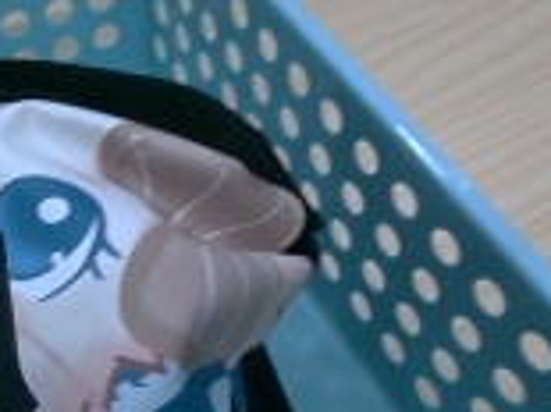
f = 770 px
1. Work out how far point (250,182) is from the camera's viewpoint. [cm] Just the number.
16.1
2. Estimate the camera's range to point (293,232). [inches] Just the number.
6.7
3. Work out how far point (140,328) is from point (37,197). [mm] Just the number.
32
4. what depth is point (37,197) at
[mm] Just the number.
142
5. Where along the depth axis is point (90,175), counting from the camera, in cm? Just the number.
15.2
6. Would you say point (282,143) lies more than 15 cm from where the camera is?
yes
